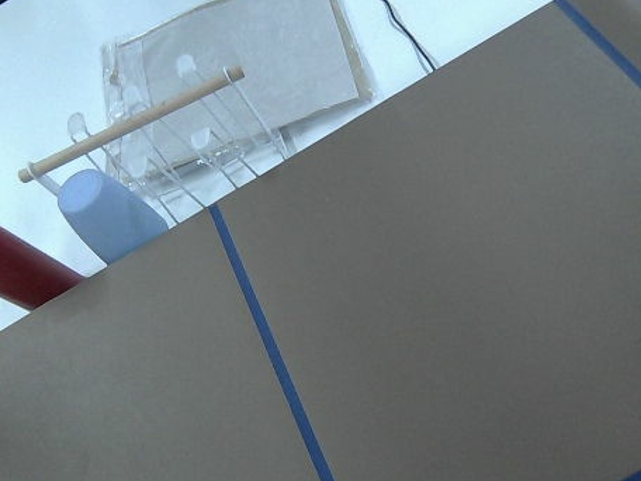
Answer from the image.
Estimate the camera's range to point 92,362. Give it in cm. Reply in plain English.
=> Along the camera's viewing axis, point 92,362 is 63.4 cm out.
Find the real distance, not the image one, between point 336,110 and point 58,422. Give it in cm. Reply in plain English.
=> Point 58,422 lies at a distance from point 336,110 of about 45.7 cm.
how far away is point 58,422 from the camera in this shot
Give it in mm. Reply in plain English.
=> Point 58,422 lies at roughly 618 mm from the camera.
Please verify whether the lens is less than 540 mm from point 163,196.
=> No
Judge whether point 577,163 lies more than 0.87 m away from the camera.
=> No
